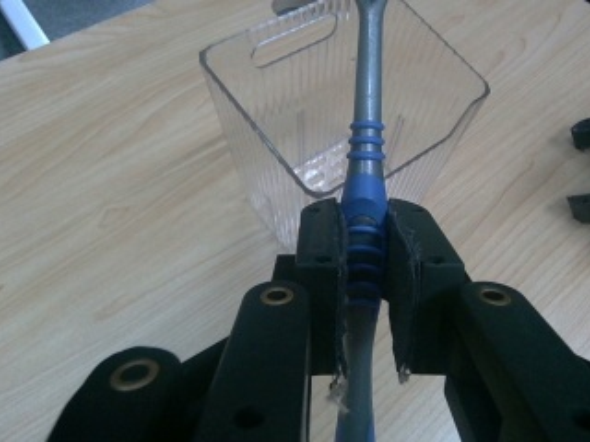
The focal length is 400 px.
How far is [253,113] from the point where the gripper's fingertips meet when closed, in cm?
14.2

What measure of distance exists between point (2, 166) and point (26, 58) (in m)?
0.115

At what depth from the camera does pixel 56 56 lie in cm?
35.4

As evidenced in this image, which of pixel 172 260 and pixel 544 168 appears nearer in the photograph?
pixel 172 260

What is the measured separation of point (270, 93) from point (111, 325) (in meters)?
0.163

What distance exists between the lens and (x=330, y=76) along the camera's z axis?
9.68 inches

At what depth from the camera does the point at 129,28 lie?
37.1 cm

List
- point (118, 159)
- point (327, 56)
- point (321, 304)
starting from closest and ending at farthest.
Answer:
1. point (321, 304)
2. point (327, 56)
3. point (118, 159)

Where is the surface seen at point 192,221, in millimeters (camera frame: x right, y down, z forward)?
(-67, 1, 273)

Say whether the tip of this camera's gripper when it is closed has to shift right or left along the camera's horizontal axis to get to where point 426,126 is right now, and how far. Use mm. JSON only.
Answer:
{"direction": "right", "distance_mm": 63}

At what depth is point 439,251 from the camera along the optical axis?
8.0 cm

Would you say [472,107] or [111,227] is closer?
[472,107]

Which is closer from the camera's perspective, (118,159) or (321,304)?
(321,304)

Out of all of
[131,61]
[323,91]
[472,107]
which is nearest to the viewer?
[472,107]

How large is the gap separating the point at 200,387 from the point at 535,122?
1.133ft

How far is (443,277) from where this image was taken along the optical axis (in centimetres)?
7.5

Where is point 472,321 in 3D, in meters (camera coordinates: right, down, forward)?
(0.030, 0.017, 0.065)

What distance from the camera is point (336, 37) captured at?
225mm

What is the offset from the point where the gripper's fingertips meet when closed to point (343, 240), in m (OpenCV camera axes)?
(-0.007, 0.002, -0.022)

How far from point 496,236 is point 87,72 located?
0.346 metres

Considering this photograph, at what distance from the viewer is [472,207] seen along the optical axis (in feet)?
0.905

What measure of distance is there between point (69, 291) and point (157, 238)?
5.9 cm

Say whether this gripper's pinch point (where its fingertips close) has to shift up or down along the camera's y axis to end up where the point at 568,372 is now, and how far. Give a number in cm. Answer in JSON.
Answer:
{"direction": "down", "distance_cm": 1.9}

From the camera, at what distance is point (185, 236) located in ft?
0.880

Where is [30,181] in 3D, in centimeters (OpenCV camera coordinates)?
(-18.3, -2.8, 29.1)

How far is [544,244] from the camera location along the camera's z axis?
26.1 centimetres

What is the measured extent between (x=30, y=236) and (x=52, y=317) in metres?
0.061
